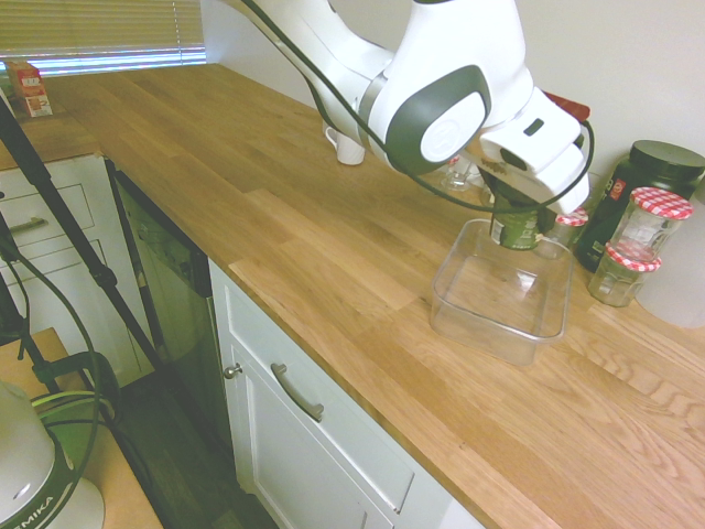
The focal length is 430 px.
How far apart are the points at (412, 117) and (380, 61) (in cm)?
8.4
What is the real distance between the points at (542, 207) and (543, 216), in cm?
2.1
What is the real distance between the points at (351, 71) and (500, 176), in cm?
23.0
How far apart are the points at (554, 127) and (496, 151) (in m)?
0.057
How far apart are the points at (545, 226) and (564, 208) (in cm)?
10.5
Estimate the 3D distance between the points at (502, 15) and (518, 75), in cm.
6.1
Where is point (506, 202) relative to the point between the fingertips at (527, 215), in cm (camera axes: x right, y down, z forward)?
-2.3, -2.1, 1.9
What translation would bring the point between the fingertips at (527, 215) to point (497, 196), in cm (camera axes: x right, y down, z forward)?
-4.0, -2.7, 0.5
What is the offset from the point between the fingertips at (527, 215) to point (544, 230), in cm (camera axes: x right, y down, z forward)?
0.6, 2.5, -4.3
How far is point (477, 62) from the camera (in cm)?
36.5
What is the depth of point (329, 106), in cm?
44.6
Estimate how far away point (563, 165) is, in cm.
42.8
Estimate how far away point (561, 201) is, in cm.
44.5
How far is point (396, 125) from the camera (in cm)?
36.4
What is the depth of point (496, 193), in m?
0.608
